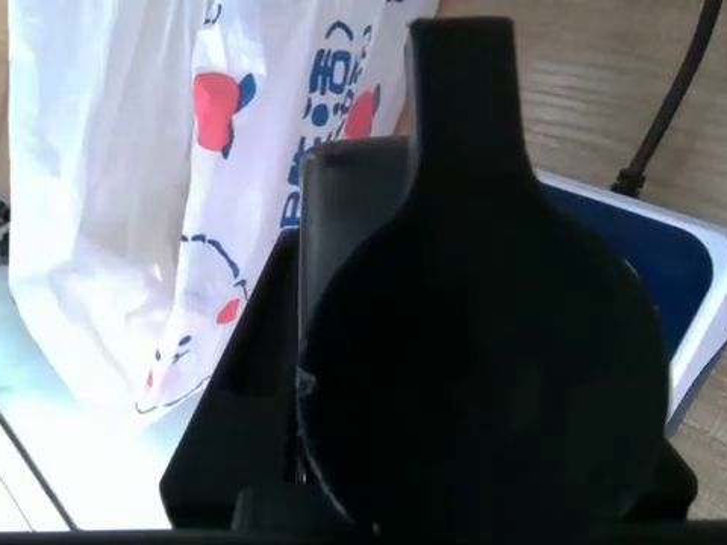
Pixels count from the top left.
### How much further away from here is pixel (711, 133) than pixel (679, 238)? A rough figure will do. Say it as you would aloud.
Five centimetres.

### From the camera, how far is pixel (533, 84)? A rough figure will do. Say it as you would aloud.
Twenty-two centimetres.

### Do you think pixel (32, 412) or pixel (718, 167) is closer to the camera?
Pixel (718, 167).

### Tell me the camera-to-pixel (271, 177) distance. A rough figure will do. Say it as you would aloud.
Twenty centimetres.

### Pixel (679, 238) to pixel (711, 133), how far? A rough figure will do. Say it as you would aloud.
Eight centimetres.

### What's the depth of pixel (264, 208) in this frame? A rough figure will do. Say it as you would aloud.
Twenty centimetres.

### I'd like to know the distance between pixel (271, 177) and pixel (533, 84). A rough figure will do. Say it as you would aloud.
Twelve centimetres.

